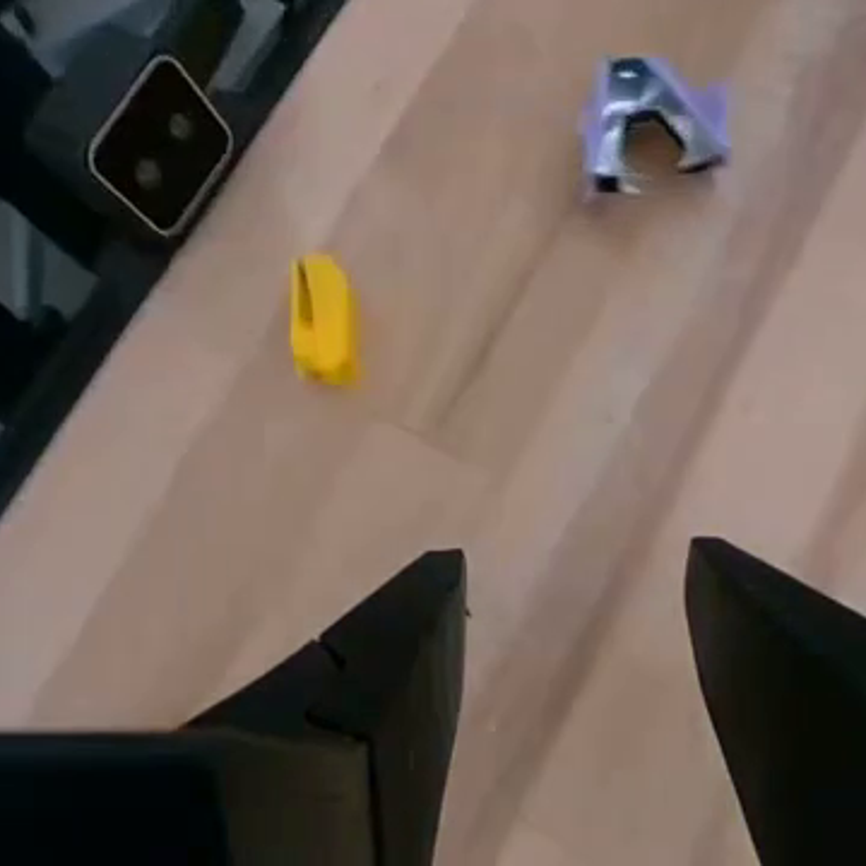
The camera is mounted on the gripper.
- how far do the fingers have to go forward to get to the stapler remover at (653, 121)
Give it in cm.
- About 17.9 centimeters.
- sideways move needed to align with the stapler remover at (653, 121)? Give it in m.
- About 0.039 meters to the right, I think.
